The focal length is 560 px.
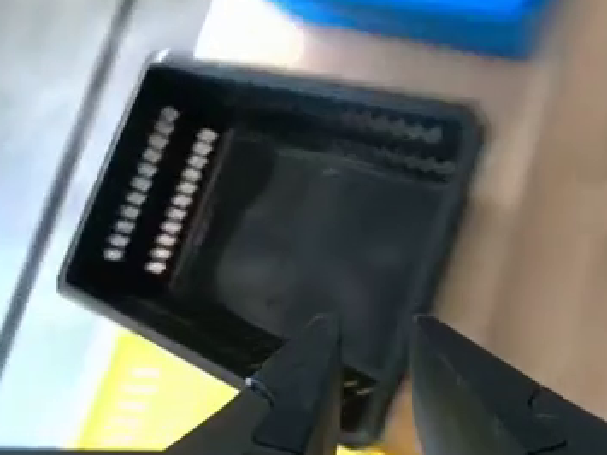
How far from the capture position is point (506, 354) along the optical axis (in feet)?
0.814

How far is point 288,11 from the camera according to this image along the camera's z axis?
34.5 cm

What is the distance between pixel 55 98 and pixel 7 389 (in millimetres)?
956

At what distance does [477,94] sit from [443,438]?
0.783ft

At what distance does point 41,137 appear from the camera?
191.6 cm

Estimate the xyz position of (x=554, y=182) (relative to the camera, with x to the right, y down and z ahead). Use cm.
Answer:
(12.0, -2.2, 25.7)

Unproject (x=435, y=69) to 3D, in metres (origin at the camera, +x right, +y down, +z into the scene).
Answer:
(0.072, -0.086, 0.300)

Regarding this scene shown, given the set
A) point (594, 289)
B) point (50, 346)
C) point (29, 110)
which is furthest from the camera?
point (29, 110)

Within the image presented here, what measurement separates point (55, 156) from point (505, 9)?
186.2cm

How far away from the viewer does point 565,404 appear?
0.067m

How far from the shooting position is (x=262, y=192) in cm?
32.3

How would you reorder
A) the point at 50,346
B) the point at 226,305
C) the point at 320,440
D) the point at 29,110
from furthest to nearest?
the point at 29,110
the point at 50,346
the point at 226,305
the point at 320,440

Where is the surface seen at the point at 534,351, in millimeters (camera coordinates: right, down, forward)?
(105, 56, 243)

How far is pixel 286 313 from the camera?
297 millimetres

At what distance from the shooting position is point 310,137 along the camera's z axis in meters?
0.308

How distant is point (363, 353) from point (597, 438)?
0.217 m

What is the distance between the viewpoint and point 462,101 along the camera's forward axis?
28.7 cm

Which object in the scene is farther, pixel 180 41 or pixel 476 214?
pixel 180 41

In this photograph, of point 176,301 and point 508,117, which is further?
point 176,301

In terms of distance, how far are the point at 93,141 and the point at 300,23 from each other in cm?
157.6

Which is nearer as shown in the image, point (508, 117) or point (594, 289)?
point (594, 289)

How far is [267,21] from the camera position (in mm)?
368

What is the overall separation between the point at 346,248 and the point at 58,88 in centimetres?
191.1
